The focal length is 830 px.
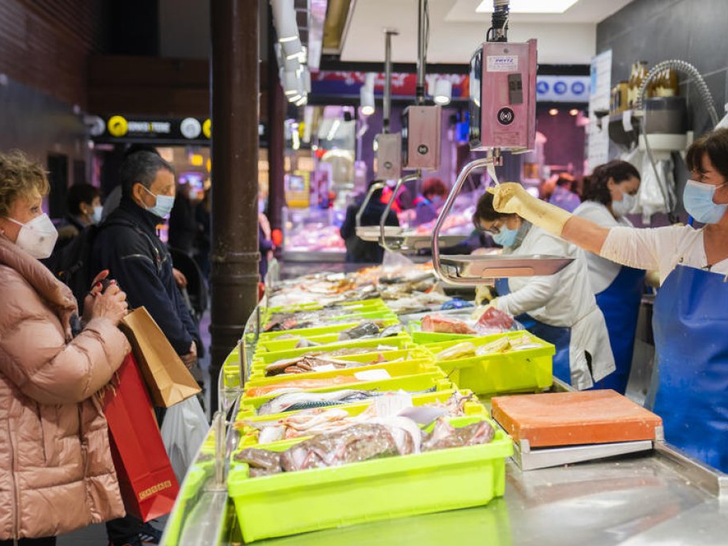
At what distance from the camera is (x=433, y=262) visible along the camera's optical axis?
2.39 m

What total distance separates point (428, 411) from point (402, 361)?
66 cm

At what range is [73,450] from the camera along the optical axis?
106 inches

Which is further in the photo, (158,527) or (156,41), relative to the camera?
(156,41)

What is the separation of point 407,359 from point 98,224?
5.98 feet

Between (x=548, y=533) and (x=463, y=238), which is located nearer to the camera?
(x=548, y=533)

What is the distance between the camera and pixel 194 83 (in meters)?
14.8

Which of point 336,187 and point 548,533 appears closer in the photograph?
point 548,533

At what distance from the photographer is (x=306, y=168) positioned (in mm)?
13690

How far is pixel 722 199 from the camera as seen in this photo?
2.75m

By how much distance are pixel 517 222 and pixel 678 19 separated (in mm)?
2482

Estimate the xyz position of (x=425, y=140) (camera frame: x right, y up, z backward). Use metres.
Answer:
(0.31, 0.68, -4.29)

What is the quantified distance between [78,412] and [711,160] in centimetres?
226

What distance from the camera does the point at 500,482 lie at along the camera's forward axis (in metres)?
1.87

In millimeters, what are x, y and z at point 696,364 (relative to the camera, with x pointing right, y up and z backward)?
(1132, -311, -2817)

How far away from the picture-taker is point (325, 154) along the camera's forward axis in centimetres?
1337

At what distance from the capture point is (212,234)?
481 cm

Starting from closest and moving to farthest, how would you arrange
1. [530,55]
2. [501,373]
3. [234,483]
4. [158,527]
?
1. [234,483]
2. [530,55]
3. [501,373]
4. [158,527]

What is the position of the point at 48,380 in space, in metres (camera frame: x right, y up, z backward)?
(-0.95, -0.32, -2.52)

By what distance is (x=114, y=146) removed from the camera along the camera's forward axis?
15.4 metres

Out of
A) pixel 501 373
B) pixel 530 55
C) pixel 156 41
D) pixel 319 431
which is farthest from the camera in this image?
pixel 156 41

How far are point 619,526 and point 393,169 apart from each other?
3.76 m

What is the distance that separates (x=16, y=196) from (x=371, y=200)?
7116 millimetres
